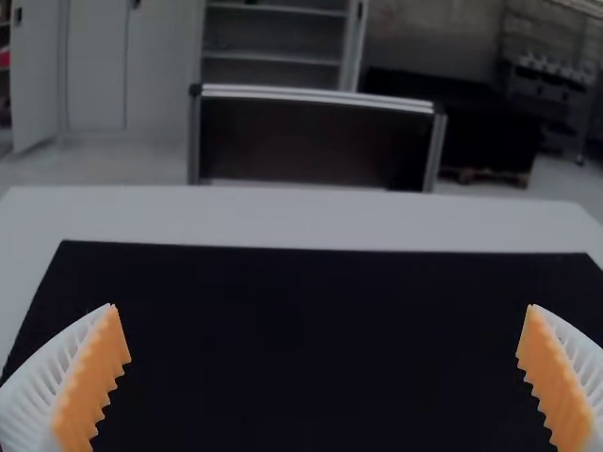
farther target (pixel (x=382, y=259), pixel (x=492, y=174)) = pixel (x=492, y=174)
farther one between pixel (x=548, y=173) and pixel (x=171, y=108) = pixel (x=548, y=173)
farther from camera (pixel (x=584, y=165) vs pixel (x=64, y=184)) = pixel (x=584, y=165)
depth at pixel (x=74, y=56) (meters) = 3.02
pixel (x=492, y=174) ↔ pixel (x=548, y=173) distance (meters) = 0.83
